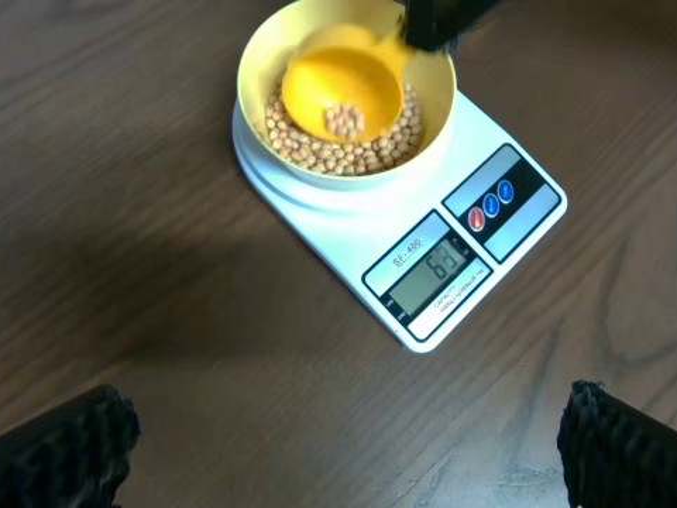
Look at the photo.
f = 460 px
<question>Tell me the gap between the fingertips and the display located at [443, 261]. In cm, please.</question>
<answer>Roughly 20.3 cm.</answer>
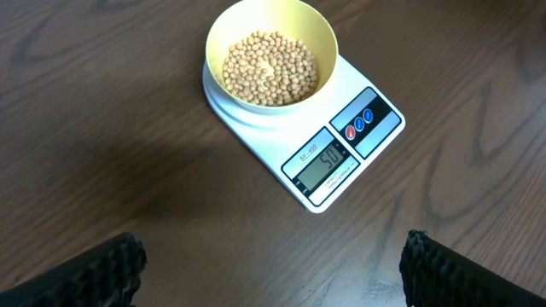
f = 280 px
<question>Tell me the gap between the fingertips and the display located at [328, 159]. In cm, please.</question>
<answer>Roughly 20.2 cm.</answer>
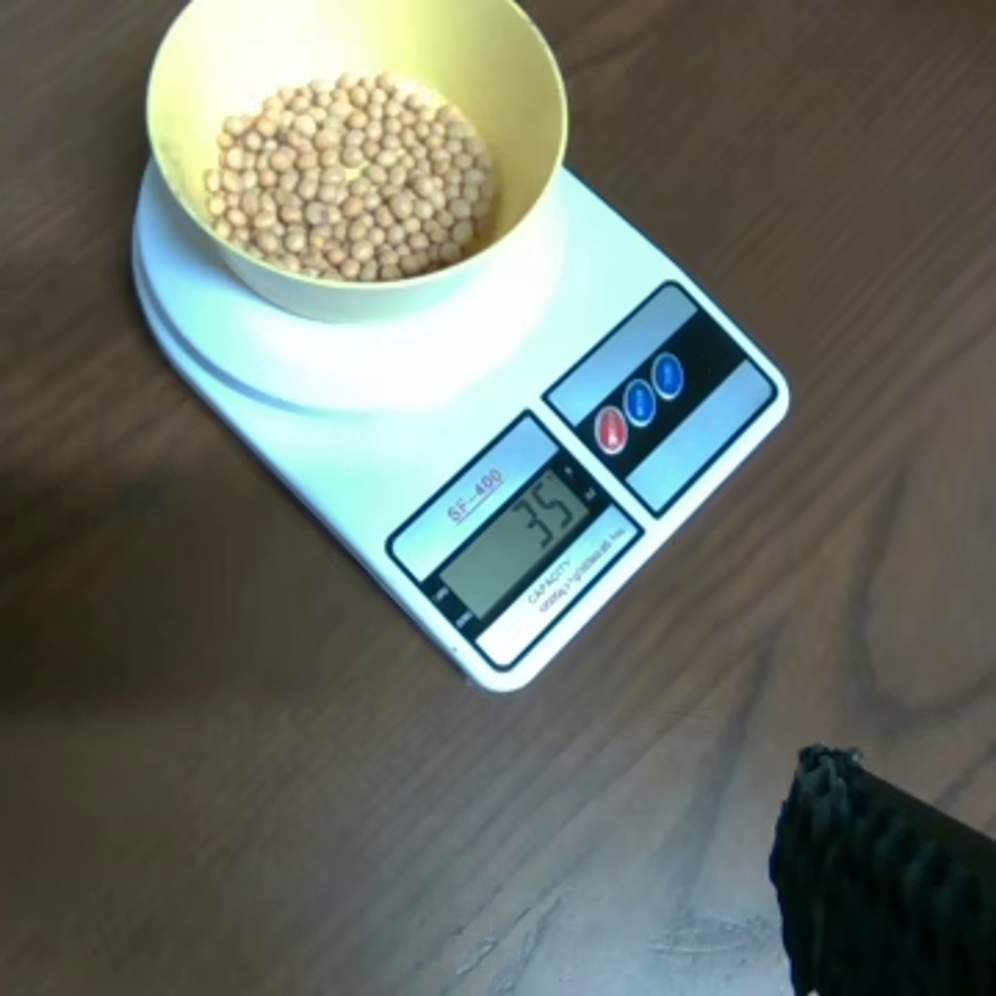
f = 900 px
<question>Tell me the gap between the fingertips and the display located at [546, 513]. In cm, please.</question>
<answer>Roughly 20.3 cm.</answer>
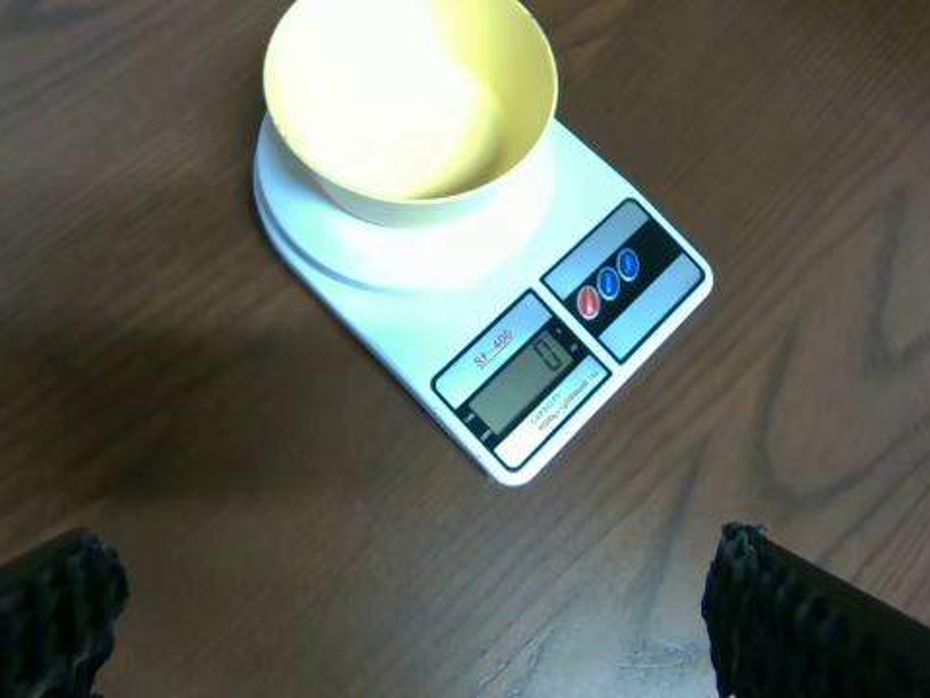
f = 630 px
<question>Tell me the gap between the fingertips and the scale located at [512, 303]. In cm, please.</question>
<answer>Roughly 21.0 cm.</answer>
